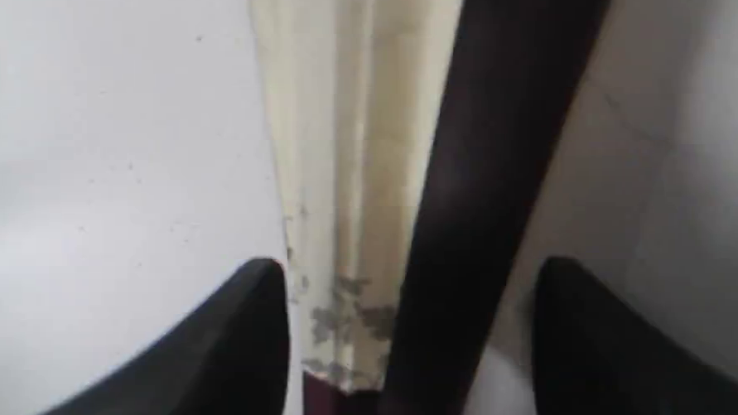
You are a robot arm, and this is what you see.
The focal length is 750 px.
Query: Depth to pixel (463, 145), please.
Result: 113 mm
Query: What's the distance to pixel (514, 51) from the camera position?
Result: 105 mm
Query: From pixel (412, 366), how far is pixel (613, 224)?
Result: 42 mm
